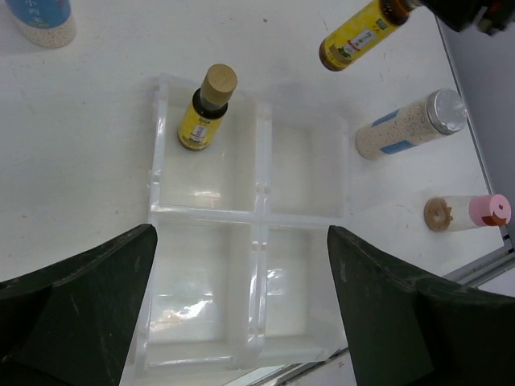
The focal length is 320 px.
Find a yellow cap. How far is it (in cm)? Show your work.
Pixel: (219, 84)
Edge pixels: (209, 102), (227, 66)
Size in pixels = √((227 − 209)² + (102 − 66)²) = 40 px
Actual size ≈ 3.5 cm
Distance from the camera = focal length × actual size ÷ size in pixels = 320 × 3.5 ÷ 40 = 28.0 cm
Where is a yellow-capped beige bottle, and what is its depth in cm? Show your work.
Pixel: (206, 110)
Edge pixels: (192, 100), (223, 114)
Size in pixels = √((223 − 192)² + (114 − 100)²) = 34 px
Actual size ≈ 3.3 cm
Distance from the camera = focal length × actual size ÷ size in pixels = 320 × 3.3 ÷ 34 = 31.1 cm
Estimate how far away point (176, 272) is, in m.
0.391
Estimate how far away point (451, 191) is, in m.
0.584
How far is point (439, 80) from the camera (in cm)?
61.2
